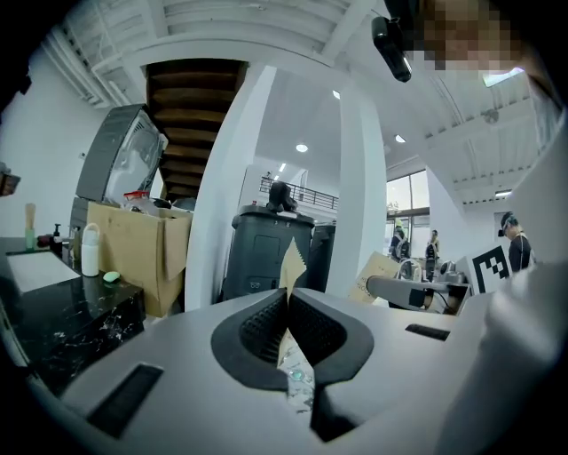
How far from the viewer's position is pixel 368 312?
0.059 m

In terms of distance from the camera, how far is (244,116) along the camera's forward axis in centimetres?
79.0

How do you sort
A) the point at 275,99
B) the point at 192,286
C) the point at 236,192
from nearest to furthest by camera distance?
the point at 192,286, the point at 236,192, the point at 275,99

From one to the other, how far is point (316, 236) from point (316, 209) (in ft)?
18.097

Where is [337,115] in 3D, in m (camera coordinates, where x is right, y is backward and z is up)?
(1.993, -4.087, 4.098)

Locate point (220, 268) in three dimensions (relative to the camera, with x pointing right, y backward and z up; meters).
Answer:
(-0.648, -1.232, -0.452)

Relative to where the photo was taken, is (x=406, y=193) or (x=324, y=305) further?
(x=406, y=193)

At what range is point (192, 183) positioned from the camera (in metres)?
1.955

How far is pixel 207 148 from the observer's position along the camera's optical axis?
163.7 cm

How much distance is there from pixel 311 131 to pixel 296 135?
2.114ft

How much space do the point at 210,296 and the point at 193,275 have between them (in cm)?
38.6

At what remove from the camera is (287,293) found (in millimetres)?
97

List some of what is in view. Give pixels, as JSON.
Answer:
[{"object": "thin brown paper packet", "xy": [292, 266]}]

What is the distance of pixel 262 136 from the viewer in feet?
17.457

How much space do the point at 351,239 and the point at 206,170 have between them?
89.3cm

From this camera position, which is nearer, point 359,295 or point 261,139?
point 359,295

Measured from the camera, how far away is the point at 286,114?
14.176ft

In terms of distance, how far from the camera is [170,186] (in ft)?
6.594
